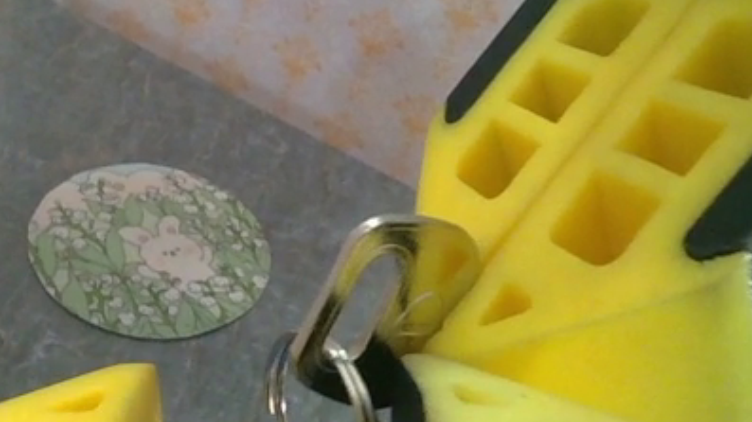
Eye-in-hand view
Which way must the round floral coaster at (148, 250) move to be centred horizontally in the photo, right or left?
Right
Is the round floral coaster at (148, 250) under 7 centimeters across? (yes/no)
No
